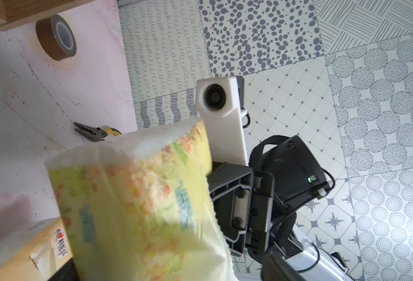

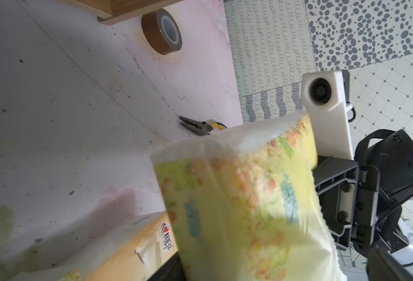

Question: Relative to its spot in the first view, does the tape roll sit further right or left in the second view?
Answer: right

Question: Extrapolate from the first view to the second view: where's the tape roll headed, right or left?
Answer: right

